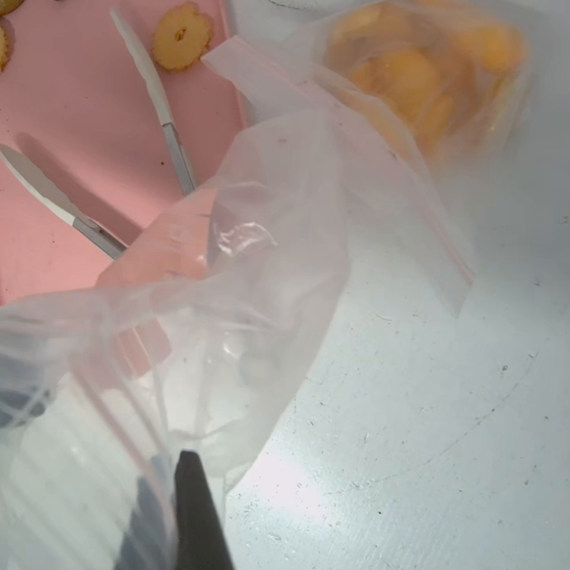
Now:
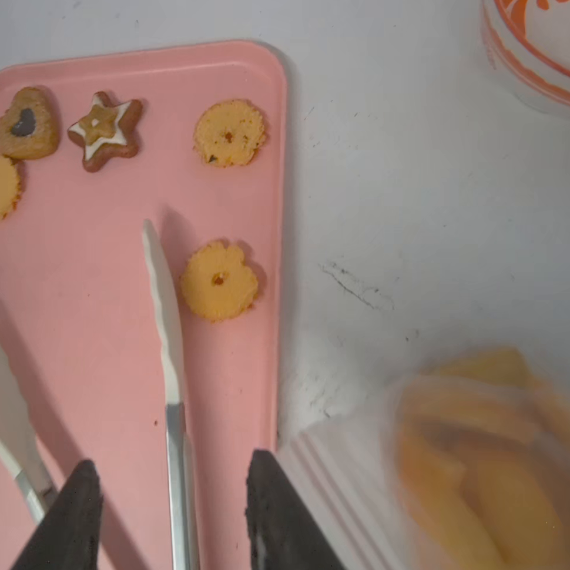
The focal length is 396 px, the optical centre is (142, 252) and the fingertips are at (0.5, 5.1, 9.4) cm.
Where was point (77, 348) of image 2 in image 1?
[89, 138]
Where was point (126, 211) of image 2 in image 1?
[95, 20]
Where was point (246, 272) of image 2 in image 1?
[199, 20]
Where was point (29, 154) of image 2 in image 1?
[5, 7]
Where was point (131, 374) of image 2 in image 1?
[133, 141]
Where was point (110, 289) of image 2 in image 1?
[101, 84]
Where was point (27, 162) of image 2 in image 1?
[6, 16]
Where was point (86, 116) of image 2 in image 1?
out of view
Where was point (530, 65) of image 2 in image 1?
out of view
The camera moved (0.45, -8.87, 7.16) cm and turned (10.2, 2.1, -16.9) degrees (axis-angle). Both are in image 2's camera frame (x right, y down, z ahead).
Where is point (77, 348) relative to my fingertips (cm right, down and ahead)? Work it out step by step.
In image 1: (89, 138)
Lens distortion: small, but non-square pixels can throw off triangulation
Depth ~ 22.9 cm
Right of the camera ~ -3.8 cm
Down from the camera ~ 5.2 cm
From the fingertips = (right, down, depth) - fingertips = (-3.8, 5.2, 22.9) - (0.5, 5.1, 9.4) = (-4.3, 0.1, 13.5) cm
Between the fingers? no
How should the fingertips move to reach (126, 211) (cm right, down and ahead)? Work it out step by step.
In image 1: (95, 20)
Lens distortion: small, but non-square pixels can throw off triangulation
Depth ~ 24.4 cm
Right of the camera = (x - centre x) * depth / focal length = (126 - 142) * 24.4 / 396 = -1.0 cm
Down from the camera = (y - centre y) * depth / focal length = (211 - 252) * 24.4 / 396 = -2.5 cm
From the fingertips = (right, down, depth) - fingertips = (-1.0, -2.5, 24.4) - (0.5, 5.1, 9.4) = (-1.5, -7.6, 15.0) cm
Between the fingers? no
